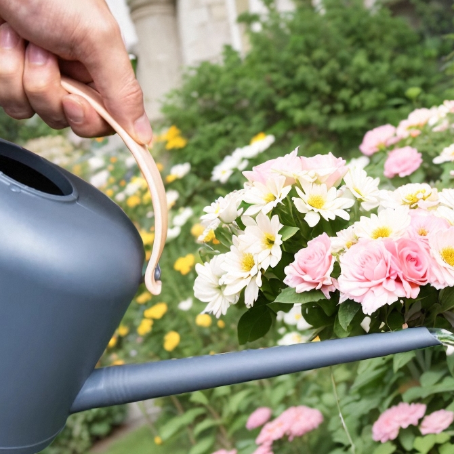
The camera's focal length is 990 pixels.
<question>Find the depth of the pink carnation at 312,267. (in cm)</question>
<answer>90.6 centimeters</answer>
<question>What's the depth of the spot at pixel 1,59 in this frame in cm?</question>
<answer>94.4 centimeters</answer>
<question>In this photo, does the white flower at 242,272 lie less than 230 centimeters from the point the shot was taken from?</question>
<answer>yes</answer>
